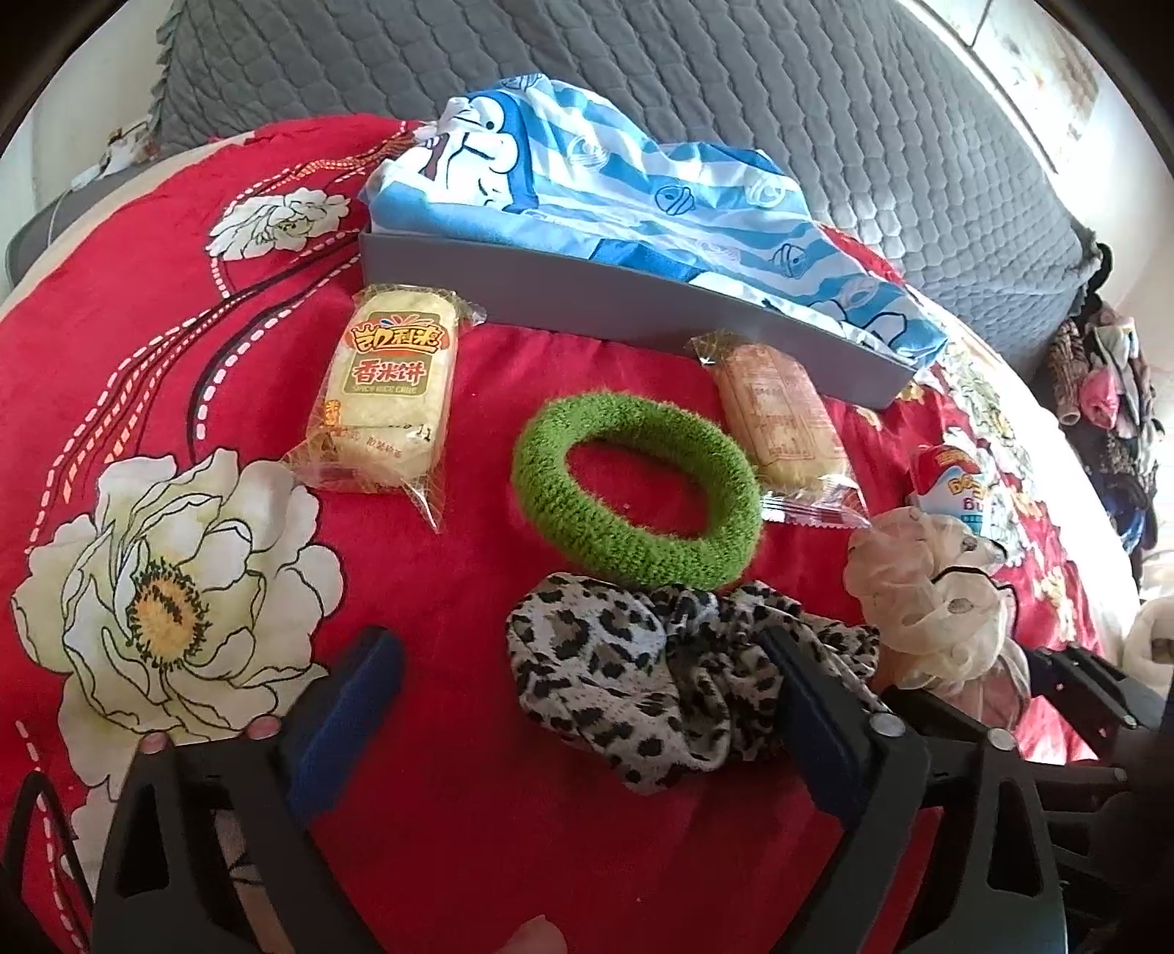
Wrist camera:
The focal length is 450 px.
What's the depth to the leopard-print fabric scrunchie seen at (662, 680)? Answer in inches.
3.8 in
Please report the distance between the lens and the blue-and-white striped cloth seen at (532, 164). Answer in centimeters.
27.8 cm
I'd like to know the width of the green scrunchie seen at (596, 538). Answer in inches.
3.0 in
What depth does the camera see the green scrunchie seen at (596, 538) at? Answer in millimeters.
113 mm
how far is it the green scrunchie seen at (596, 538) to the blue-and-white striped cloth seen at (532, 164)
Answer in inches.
12.6 in
